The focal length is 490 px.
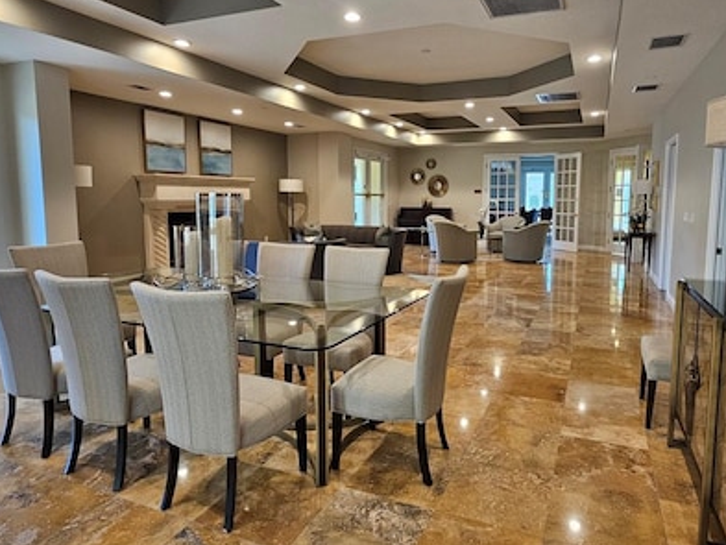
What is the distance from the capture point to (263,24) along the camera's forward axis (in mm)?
4180

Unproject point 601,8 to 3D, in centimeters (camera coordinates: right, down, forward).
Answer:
(181, -200, 345)

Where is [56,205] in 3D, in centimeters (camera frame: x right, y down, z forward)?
(-305, -69, 518)

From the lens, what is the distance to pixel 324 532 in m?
1.99

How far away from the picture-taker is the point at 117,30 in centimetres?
442

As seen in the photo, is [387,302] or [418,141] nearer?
[387,302]

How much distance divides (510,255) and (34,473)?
7.90 metres

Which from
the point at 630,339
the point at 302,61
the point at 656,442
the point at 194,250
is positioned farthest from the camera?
the point at 302,61

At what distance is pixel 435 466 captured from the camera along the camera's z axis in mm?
2430

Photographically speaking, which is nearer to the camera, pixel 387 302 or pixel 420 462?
pixel 420 462

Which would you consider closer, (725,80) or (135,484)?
(135,484)

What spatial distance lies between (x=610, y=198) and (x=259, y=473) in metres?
10.2

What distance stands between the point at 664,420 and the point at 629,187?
8190 mm

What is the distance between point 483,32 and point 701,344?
163 inches

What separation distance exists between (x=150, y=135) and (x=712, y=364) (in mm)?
7093

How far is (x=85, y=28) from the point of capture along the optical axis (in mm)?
4193

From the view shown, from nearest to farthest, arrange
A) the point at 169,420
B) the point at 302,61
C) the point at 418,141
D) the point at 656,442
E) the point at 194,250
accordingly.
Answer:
the point at 169,420 < the point at 656,442 < the point at 194,250 < the point at 302,61 < the point at 418,141

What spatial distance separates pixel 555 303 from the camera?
5725 mm

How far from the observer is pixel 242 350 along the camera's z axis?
3.24 m

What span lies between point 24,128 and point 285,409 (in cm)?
456

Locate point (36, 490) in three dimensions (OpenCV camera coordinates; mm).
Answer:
(-1428, 952, 2369)

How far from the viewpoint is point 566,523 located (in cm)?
198

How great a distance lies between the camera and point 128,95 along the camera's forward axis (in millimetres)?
6224
